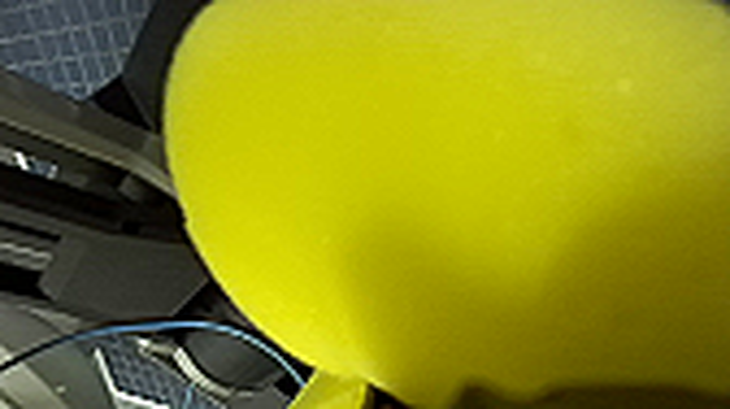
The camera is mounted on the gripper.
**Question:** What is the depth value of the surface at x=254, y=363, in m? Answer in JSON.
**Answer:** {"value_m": 0.301}

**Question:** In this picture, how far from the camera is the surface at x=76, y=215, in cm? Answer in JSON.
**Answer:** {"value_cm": 20.3}

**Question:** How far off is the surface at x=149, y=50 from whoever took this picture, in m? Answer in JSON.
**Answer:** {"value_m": 0.426}

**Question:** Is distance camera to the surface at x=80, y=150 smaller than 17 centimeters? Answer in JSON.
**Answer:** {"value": false}

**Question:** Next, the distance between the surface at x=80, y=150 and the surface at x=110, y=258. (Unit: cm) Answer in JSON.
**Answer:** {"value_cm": 6.6}

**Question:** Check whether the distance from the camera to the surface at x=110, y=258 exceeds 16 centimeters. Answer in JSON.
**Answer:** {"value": true}

